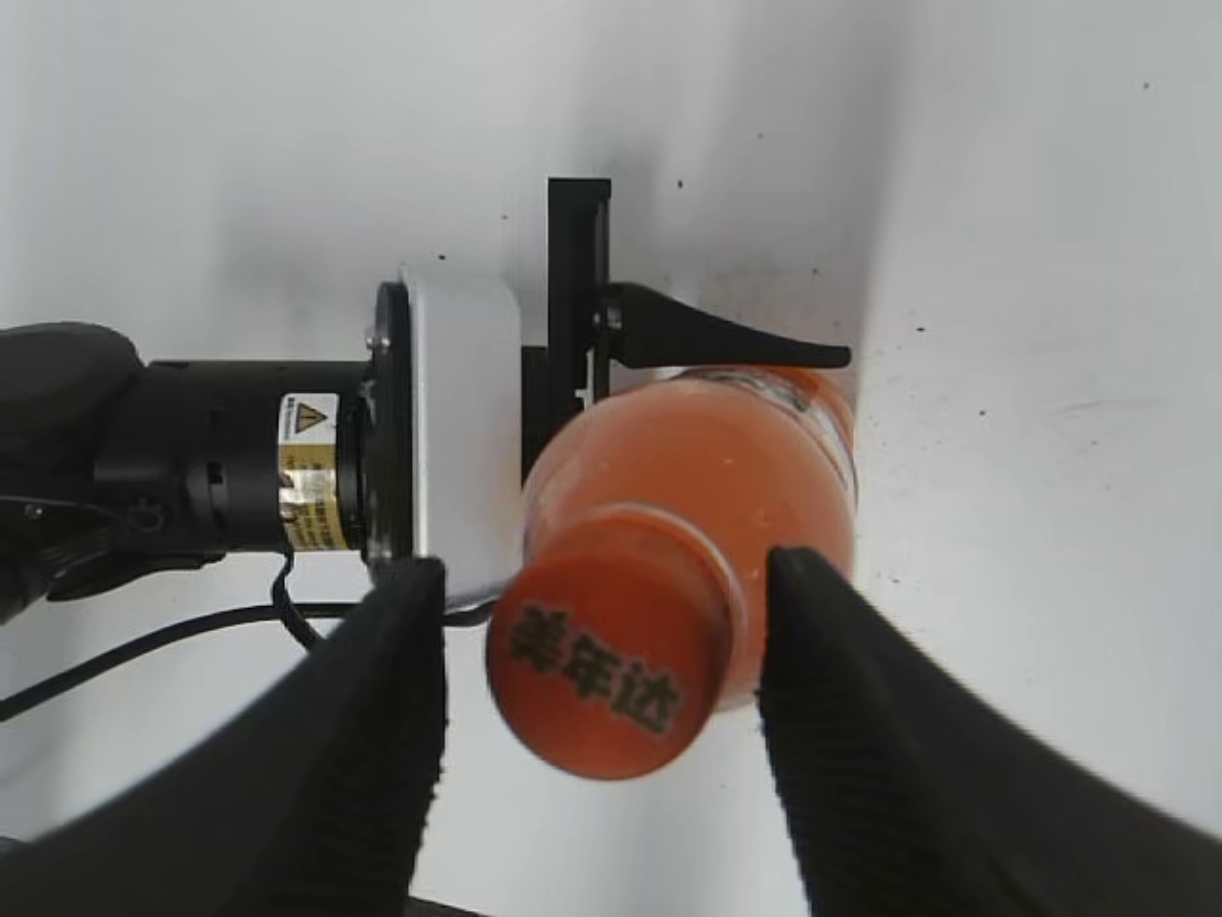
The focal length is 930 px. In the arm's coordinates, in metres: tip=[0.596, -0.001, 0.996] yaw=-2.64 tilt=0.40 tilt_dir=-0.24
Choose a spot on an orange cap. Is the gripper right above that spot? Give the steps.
Orange cap: at (608, 635)
Spot straight below the gripper: (606, 621)
Error right in the image: about 0.004 m
Error up in the image: about 0.003 m
Image right, in the arm's axes = (cos(yaw), sin(yaw)) = (cos(-2.64), sin(-2.64)) = (-0.877, -0.481)
Image up, in the arm's axes = (-sin(yaw), cos(yaw)) = (0.481, -0.877)
Move = error right * image right + error up * image up = 0.004 * (-0.877, -0.481) + 0.003 * (0.481, -0.877) = (-0.002, -0.005) m
Target = tip + move = (0.596, -0.001) + (-0.002, -0.005) = (0.594, -0.006) m
Length of the move = sqrt((-0.002)^2 + (-0.005)^2) = 0.005 m
Lined up (within 0.02 m)? 0.005 < 0.02, so yes
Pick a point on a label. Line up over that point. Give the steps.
Label: at (308, 430)
Spot straight below the gripper: (606, 621)
Error right in the image: about -0.111 m
Error up in the image: about 0.004 m
Image right, in the arm's axes = (cos(yaw), sin(yaw)) = (cos(-2.64), sin(-2.64)) = (-0.877, -0.481)
Image up, in the arm's axes = (-sin(yaw), cos(yaw)) = (0.481, -0.877)
Move = error right * image right + error up * image up = -0.111 * (-0.877, -0.481) + 0.004 * (0.481, -0.877) = (0.099, 0.050) m
Target = tip + move = (0.596, -0.001) + (0.099, 0.050) = (0.695, 0.049) m
Length of the move = sqrt(0.099^2 + 0.050^2) = 0.111 m
Lined up to begin with (within 0.02 m)? 0.111 >= 0.02, so no
